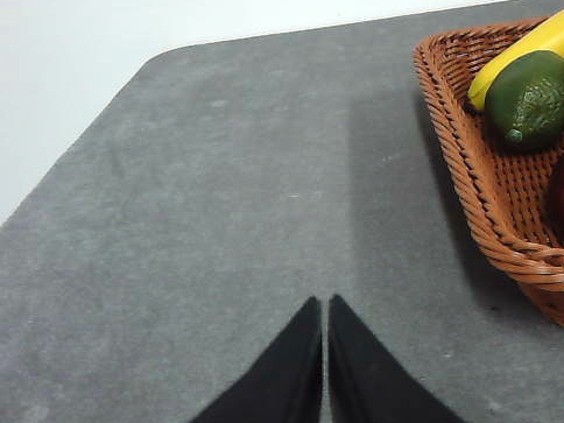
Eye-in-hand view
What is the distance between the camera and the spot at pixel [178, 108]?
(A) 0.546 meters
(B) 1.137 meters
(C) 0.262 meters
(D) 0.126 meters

A

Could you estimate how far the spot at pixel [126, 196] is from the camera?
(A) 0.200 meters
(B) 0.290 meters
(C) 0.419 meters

C

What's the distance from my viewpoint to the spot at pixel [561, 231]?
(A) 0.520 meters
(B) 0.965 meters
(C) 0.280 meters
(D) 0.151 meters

C

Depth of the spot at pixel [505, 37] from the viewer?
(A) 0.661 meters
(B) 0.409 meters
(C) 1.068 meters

B

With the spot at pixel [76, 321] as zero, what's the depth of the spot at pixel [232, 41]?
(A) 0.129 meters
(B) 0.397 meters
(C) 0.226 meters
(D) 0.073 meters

B

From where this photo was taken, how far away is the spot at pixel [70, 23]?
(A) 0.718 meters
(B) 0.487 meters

A

